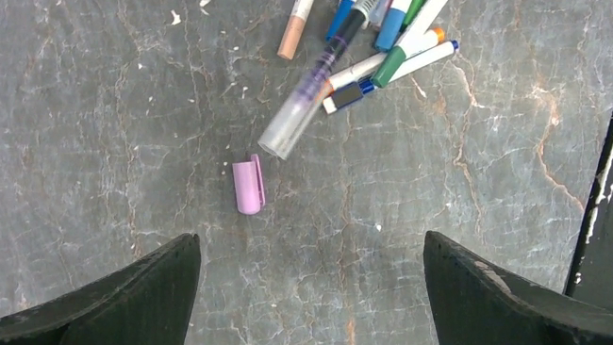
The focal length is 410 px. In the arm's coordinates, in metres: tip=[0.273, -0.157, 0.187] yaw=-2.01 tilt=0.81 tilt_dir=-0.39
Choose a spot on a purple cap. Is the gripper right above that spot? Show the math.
Purple cap: pixel (246, 171)
Where the gripper would land: (323, 199)
Error right in the image ≈ -0.057 m
Error up in the image ≈ 0.023 m
Image right, in the arm's axes = (cos(yaw), sin(yaw)) = (cos(-2.01), sin(-2.01)) = (-0.425, -0.905)
Image up, in the arm's axes = (-sin(yaw), cos(yaw)) = (0.905, -0.425)
Move = error right * image right + error up * image up = -0.057 * (-0.425, -0.905) + 0.023 * (0.905, -0.425) = (0.045, 0.042) m
Target = tip + move = (0.273, -0.157) + (0.045, 0.042) = (0.318, -0.115) m
Distance to move = sqrt(0.045^2 + 0.042^2) = 0.062 m
Lined up (within 0.02 m)? 0.062 >= 0.02, so no
